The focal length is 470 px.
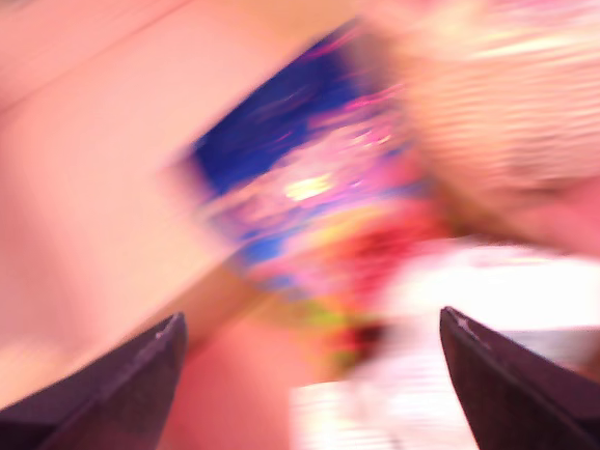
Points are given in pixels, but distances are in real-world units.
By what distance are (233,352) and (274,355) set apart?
0.89 inches

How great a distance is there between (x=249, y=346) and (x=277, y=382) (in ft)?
0.079

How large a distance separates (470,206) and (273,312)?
0.388 ft

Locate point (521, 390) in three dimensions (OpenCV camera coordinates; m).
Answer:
(0.043, 0.032, 0.092)

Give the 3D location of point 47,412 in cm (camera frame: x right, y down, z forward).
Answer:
(-4.3, 3.2, 8.1)

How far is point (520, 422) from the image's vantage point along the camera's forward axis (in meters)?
0.093

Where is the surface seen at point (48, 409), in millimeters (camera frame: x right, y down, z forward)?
(-44, 32, 82)

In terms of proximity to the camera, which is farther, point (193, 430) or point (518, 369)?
point (193, 430)

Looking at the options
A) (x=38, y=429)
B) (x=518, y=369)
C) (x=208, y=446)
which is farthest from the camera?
(x=208, y=446)

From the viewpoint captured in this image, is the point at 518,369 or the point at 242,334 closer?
the point at 518,369

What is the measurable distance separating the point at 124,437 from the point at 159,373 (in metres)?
0.017

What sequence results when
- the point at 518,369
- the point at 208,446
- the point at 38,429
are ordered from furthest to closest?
the point at 208,446, the point at 518,369, the point at 38,429

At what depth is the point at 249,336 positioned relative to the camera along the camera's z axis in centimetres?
25.5

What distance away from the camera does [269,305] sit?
26.3cm

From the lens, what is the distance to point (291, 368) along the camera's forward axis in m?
0.245

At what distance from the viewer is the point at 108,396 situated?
0.091 meters

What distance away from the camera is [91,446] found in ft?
0.282

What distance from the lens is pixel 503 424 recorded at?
99 millimetres

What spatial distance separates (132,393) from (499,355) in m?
0.079

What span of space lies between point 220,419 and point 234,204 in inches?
4.25

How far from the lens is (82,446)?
3.28 inches

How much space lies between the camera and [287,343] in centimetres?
25.2

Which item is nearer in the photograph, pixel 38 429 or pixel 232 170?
pixel 38 429
